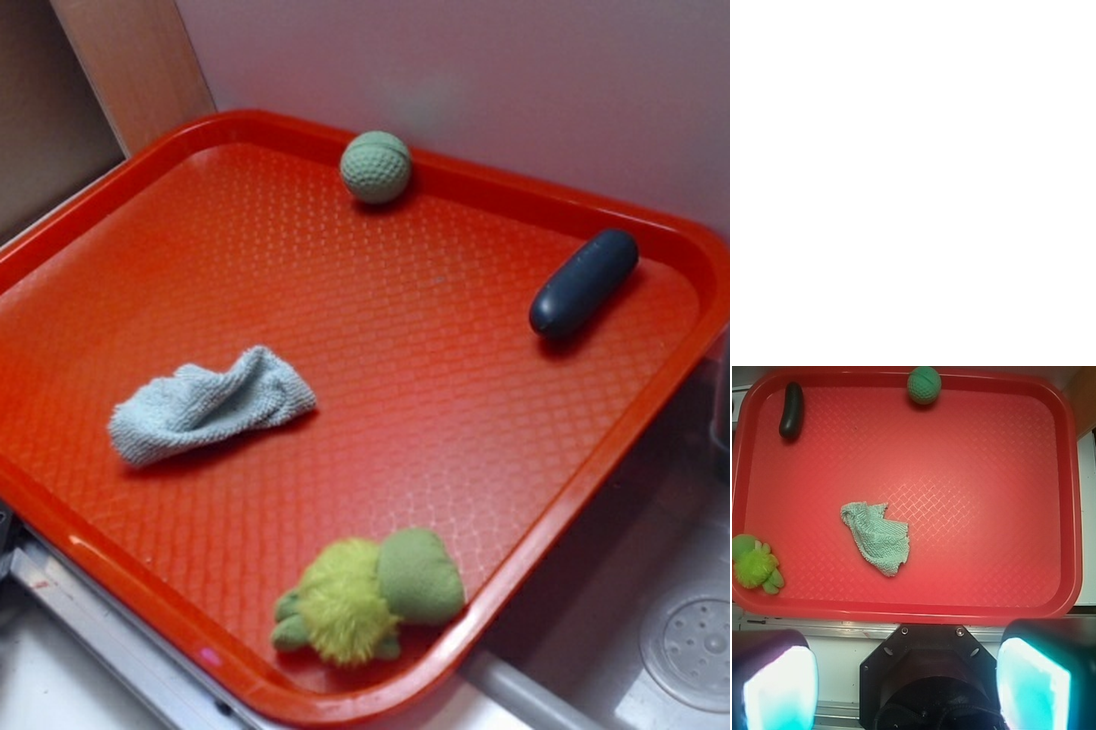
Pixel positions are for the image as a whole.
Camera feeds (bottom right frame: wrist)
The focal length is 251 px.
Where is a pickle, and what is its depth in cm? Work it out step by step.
Pixel: (790, 411)
Edges: (783, 410), (803, 413)
Span in the image = √((803 − 783)² + (413 − 410)²) = 20 px
True span ≈ 2.4 cm
Distance = focal length × true span / span in the image = 251 × 2.4 / 20 = 30.1 cm
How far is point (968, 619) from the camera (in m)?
0.28
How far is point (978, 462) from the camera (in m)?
0.30
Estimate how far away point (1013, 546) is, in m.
0.29
